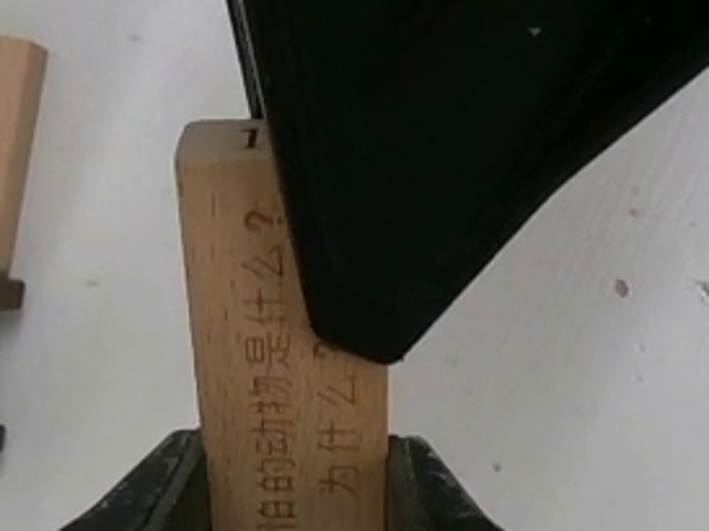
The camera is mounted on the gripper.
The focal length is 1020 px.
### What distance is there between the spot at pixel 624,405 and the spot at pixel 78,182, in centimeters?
Estimated: 19 cm.

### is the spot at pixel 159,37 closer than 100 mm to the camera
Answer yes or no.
no

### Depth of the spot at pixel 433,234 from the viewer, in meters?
I'd say 0.11 m.

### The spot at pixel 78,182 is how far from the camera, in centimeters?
It's roughly 34 cm from the lens.

